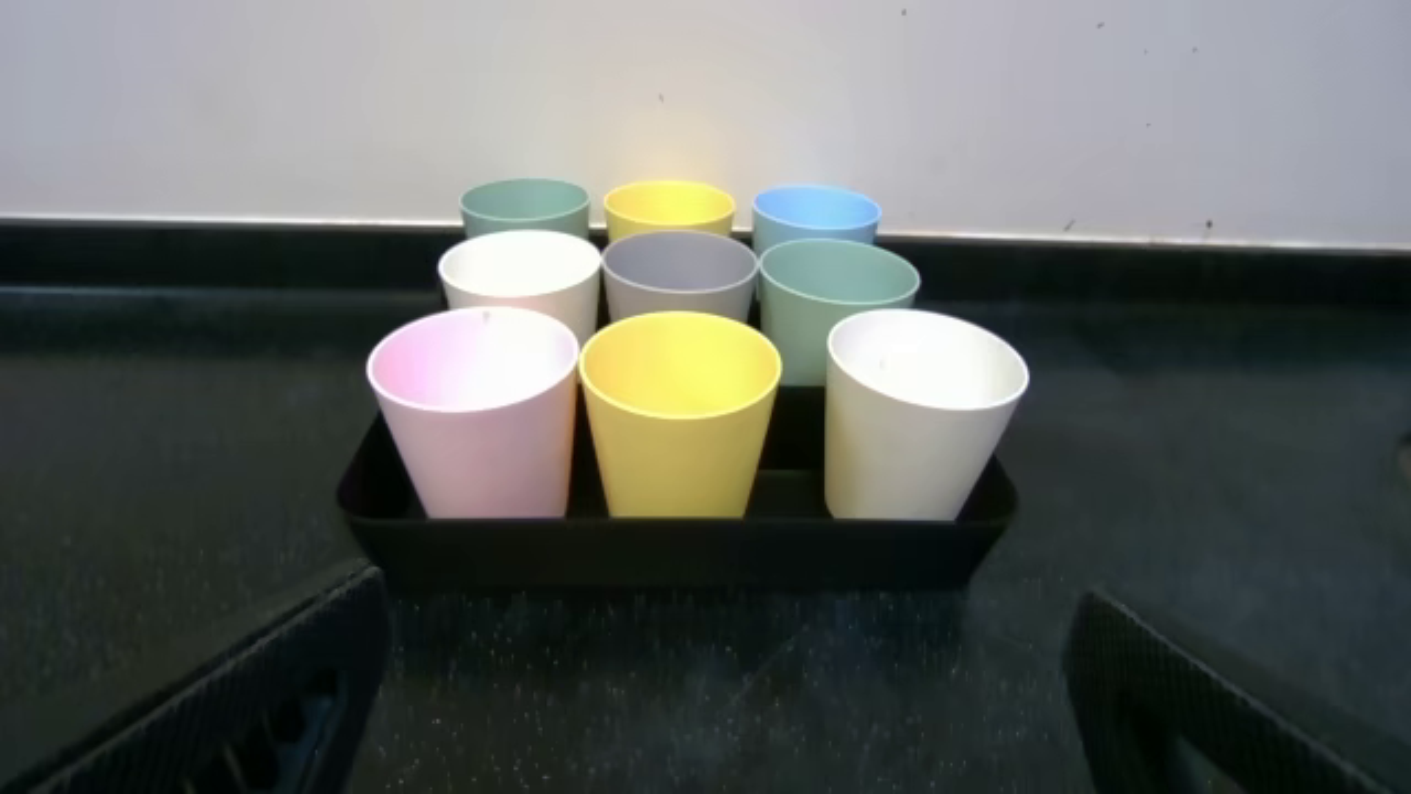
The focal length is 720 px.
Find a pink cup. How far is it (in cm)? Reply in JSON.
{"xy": [472, 378], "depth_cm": 28.8}
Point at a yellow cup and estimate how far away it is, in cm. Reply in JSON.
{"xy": [677, 367], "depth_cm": 29.7}
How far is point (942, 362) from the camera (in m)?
0.290
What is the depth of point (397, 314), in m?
0.460
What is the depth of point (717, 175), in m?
0.459
